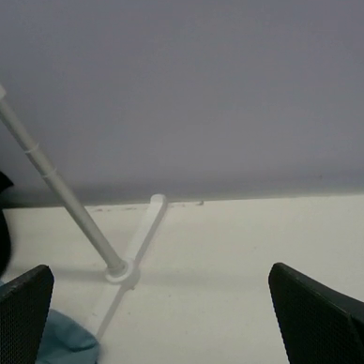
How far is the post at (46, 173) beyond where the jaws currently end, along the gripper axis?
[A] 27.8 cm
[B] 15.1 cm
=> A
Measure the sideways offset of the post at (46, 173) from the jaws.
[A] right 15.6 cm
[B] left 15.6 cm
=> B
